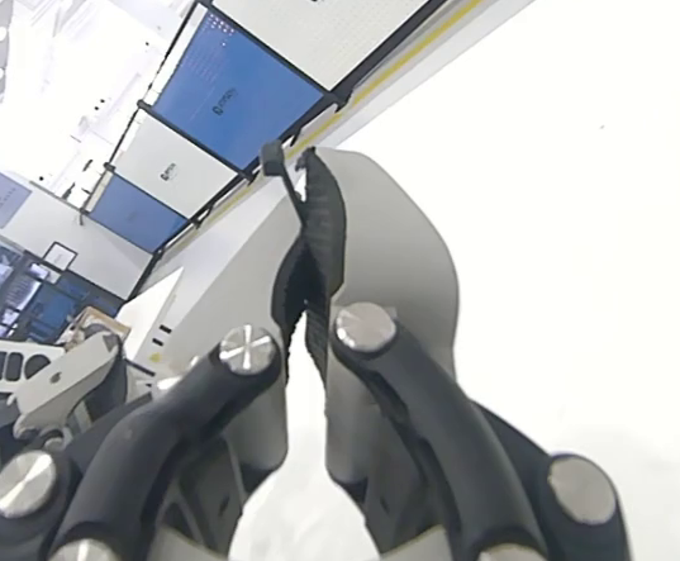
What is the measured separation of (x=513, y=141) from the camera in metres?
0.412

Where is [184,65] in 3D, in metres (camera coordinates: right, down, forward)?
(-0.800, -1.126, 2.767)

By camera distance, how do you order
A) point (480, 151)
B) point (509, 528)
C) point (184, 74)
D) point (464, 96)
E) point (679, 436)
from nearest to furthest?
point (509, 528), point (679, 436), point (480, 151), point (464, 96), point (184, 74)

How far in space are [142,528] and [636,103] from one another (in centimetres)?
34.8

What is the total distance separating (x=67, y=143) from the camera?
519.2 cm

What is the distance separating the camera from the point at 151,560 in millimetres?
67

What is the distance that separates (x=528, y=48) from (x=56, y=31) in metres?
5.915

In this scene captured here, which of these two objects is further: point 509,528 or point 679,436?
point 679,436

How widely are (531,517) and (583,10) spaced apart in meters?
0.459

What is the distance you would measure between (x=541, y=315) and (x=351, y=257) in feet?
0.772

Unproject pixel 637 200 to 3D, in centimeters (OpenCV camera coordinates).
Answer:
(15.6, -4.4, 28.9)

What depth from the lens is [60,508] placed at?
7.4cm

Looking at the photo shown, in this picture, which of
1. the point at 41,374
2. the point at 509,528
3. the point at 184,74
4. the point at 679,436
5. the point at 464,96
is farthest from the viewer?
the point at 184,74

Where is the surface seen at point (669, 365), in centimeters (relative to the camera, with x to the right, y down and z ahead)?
(13.6, 3.2, 23.9)

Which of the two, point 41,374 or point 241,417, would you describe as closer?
point 241,417

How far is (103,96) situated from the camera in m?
5.271

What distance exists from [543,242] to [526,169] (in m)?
0.073

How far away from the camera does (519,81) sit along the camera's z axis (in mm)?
448

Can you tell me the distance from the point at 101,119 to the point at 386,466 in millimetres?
5875

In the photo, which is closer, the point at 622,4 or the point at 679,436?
the point at 679,436

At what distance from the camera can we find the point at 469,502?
0.068 metres

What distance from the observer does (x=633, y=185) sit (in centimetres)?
29.6

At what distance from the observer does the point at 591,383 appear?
0.267 metres
